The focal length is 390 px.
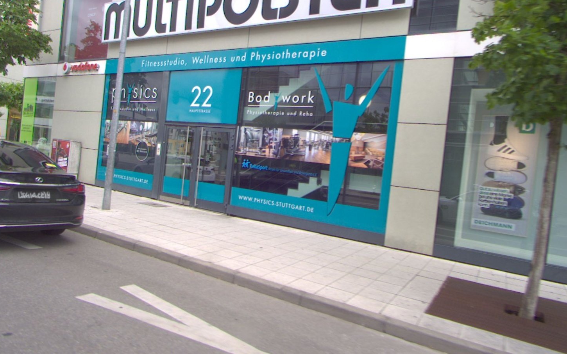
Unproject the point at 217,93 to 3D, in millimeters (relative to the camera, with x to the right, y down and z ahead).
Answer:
(-1774, -2142, 10297)

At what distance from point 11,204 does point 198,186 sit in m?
5.70

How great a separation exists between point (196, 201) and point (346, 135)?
4.49 m

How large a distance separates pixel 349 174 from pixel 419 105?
201 centimetres

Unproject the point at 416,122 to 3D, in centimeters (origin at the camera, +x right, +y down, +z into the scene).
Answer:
(261, -103, 761)

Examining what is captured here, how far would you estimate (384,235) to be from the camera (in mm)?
7847

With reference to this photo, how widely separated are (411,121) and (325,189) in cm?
266

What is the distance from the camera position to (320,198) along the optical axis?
34.3 ft

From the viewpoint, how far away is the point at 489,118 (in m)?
8.08

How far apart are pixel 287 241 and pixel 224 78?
492 centimetres

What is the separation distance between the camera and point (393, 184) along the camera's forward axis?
7821 mm

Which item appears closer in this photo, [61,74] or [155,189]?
[155,189]

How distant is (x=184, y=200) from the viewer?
10.7 metres

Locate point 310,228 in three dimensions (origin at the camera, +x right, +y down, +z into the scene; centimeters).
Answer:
(62, 112, 876)

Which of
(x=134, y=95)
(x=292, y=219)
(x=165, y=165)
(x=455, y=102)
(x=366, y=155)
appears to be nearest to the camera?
(x=455, y=102)

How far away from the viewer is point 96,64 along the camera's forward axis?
13047 mm

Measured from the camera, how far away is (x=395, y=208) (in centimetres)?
777

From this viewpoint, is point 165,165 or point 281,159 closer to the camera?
point 281,159

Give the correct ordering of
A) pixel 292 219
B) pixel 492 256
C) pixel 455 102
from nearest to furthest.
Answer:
pixel 492 256
pixel 455 102
pixel 292 219

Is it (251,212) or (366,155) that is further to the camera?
(251,212)

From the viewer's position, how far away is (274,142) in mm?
9313

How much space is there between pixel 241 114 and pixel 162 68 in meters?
3.23

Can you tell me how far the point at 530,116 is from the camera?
177 inches
